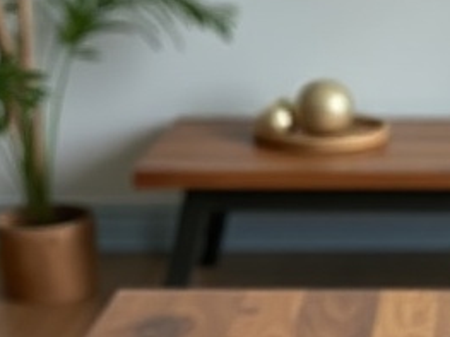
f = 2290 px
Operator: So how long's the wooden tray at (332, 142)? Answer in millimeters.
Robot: Roughly 180 millimeters.
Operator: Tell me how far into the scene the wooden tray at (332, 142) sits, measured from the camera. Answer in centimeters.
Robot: The depth is 309.5 centimeters.
